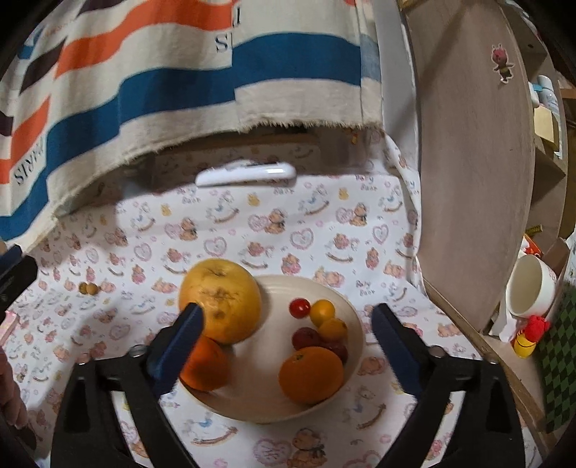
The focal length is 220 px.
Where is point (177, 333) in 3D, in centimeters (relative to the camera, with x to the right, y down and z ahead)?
(-4.5, 3.7, 7.7)

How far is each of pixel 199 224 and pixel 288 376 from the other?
241 mm

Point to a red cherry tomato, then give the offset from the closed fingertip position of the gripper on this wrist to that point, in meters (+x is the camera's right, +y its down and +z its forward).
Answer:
(299, 307), offset (0.012, 0.035, 0.107)

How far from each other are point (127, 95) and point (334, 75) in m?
0.250

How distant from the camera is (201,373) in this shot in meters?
0.138

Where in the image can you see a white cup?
[529,288]

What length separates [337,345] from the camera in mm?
181

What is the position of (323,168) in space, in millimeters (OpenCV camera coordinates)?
(54, -115, 327)

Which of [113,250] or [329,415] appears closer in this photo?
[329,415]

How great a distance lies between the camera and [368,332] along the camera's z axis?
0.233 m

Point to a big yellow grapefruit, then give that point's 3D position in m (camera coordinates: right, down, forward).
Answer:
(223, 302), at (-0.055, 0.051, 0.179)

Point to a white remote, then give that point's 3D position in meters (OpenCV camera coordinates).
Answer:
(248, 175), at (-0.051, -0.088, 0.277)

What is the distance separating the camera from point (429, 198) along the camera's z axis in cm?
28.4

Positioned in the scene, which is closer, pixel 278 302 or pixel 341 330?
pixel 341 330

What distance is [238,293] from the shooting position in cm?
18.9

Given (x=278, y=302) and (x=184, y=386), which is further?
(x=278, y=302)

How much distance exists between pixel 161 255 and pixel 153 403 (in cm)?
31.9

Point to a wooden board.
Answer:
(475,162)

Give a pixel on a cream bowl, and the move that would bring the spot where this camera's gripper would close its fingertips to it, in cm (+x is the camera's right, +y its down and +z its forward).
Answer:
(345, 309), offset (6.1, 3.6, 9.7)

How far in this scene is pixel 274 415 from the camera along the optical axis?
0.413 feet

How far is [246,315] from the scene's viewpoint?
191 mm

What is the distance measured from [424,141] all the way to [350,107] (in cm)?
14.9

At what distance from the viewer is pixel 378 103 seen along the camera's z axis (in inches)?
7.96
